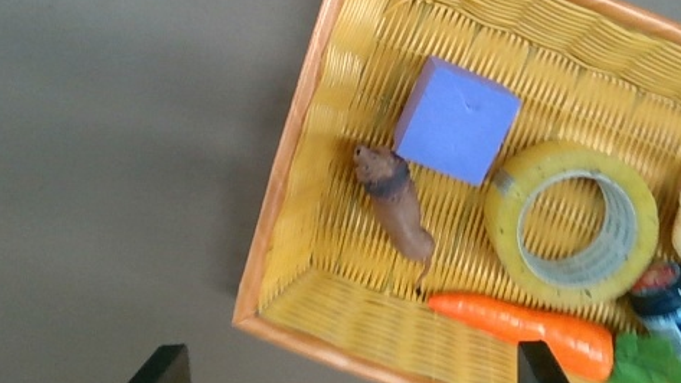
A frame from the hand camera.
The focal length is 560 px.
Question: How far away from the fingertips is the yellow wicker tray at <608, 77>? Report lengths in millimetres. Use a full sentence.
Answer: From the end effector fingertips to the yellow wicker tray at <608, 77> it is 315 mm.

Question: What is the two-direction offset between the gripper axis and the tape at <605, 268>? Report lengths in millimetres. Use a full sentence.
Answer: The sideways and vertical offset from the gripper's axis to the tape at <605, 268> is 163 mm right and 51 mm down.

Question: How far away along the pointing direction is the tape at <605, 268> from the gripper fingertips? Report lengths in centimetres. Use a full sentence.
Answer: The gripper's remaining advance to be level with the tape at <605, 268> is 22.1 cm.

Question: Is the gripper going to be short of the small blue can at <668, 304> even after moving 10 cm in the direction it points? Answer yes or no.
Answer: yes

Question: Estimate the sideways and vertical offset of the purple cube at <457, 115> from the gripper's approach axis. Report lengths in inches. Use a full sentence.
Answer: The in-plane displacement from the gripper axis to the purple cube at <457, 115> amounts to 2.1 in right and 2.3 in up.

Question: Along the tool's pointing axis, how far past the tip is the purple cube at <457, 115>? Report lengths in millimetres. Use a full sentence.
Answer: Only counting the approach direction, the purple cube at <457, 115> is forward of the fingertip plane by 191 mm.

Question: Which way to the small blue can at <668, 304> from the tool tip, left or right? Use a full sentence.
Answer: In the photo, the small blue can at <668, 304> is found to the right of the gripper.

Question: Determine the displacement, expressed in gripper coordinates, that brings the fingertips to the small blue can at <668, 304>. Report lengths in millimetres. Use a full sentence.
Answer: In the gripper's own frame, the offset from the fingertips to the small blue can at <668, 304> is 209 mm right, 77 mm down and 219 mm forward.

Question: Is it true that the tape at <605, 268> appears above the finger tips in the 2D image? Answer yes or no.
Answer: Yes.

